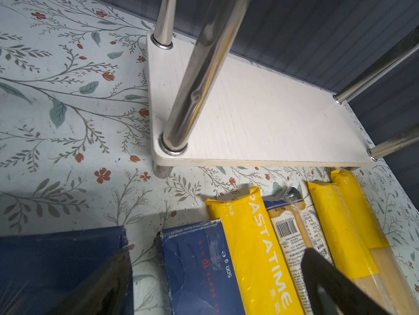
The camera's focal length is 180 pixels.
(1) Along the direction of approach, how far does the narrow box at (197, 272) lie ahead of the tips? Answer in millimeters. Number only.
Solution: 42
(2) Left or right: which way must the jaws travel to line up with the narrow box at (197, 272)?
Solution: left
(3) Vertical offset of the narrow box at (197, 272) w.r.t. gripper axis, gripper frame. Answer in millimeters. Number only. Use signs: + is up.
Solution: -76
